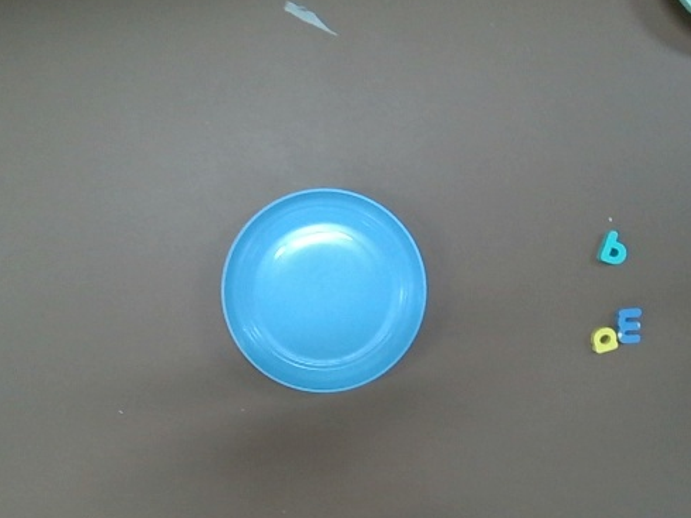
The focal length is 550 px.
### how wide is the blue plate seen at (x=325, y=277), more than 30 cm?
No.

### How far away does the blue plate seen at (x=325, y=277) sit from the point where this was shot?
21.4 in.

